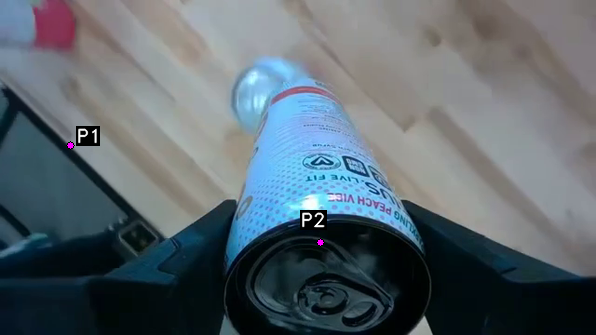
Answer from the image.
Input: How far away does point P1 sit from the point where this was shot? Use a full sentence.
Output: The depth of point P1 is 467 millimeters.
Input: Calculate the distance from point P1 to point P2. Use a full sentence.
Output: In the real scene, point P1 and point P2 are separated by 533 millimeters, point to point.
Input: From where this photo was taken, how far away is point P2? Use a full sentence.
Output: Seen from the camera, point P2 lies at a depth of 75 millimeters.
